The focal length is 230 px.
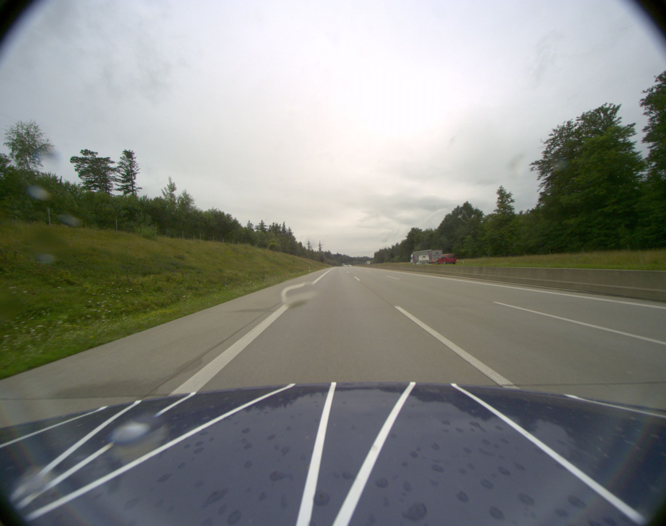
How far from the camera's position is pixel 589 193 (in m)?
42.0

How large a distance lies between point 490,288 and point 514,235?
65.5 m

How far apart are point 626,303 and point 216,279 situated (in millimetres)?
22073

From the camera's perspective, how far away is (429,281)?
18.2 m

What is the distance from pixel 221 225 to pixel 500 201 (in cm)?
7920

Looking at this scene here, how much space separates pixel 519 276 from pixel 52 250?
26.2 m

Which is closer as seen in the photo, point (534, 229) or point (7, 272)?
point (7, 272)

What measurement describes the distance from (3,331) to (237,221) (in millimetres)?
65449

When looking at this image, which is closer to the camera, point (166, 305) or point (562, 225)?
point (166, 305)

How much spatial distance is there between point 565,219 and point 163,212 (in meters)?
84.8

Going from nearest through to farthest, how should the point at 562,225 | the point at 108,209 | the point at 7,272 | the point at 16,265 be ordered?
the point at 7,272 < the point at 16,265 < the point at 108,209 < the point at 562,225

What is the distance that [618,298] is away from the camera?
28.9 feet

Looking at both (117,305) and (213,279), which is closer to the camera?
(117,305)

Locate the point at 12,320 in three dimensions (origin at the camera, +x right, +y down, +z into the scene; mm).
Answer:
(-9045, 1542, 6581)

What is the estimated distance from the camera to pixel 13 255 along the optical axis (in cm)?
1007

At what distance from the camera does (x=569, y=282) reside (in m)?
10.9

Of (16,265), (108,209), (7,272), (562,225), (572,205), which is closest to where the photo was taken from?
(7,272)

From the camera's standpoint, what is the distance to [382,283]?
1772 centimetres

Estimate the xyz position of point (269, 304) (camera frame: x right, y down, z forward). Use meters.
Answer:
(-2.71, 1.64, 9.86)

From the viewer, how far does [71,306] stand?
8395 millimetres

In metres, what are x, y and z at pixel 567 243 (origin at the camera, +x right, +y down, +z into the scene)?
(46.77, -4.53, 46.85)

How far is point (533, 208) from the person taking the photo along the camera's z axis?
5503 cm

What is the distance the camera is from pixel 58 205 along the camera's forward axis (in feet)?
71.0
